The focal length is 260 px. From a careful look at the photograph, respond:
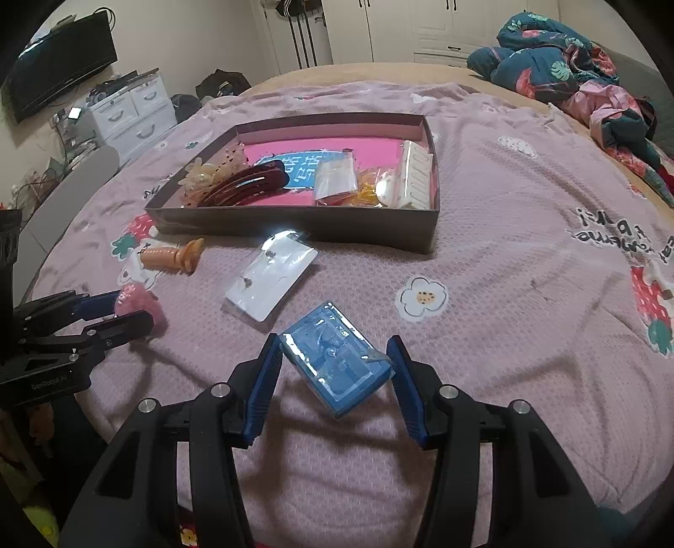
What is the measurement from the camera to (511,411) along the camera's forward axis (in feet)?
0.196

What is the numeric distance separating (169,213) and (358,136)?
0.270 metres

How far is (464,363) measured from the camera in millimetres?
124

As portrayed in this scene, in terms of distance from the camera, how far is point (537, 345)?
116 mm

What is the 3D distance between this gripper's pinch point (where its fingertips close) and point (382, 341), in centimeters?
3.1

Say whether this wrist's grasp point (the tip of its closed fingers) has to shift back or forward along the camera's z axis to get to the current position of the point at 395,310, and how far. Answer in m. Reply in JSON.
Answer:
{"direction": "forward", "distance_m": 0.028}

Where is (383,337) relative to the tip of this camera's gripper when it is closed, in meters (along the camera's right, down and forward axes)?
(0.028, -0.001, 0.017)

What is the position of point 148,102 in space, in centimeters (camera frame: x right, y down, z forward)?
(-108.7, -102.3, 94.3)

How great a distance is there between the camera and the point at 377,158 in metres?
0.284

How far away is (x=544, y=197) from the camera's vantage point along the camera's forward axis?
20.0 cm

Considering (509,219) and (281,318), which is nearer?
(281,318)

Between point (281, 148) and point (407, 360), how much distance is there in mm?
347

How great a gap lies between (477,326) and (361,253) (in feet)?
0.318

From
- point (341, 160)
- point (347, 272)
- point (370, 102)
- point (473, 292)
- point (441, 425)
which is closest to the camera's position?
point (441, 425)

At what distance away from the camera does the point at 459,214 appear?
204 mm

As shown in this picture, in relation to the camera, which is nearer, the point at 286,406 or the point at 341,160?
the point at 286,406

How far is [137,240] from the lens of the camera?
255 millimetres

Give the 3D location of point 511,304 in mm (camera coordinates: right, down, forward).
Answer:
(116, 17, 140)

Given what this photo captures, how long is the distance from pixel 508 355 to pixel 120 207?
1.869 ft

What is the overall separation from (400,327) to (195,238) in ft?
0.698

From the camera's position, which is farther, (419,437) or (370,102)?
(370,102)

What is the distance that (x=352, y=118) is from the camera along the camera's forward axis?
1.049 ft

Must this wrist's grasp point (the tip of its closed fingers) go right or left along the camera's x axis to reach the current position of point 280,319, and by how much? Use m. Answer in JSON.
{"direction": "left", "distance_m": 0.036}

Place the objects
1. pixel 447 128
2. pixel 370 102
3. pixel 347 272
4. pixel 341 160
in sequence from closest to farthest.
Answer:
pixel 347 272 → pixel 341 160 → pixel 447 128 → pixel 370 102

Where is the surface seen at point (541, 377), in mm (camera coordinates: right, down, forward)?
(120, 57, 105)

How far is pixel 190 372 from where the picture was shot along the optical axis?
14.2cm

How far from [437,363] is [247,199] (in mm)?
243
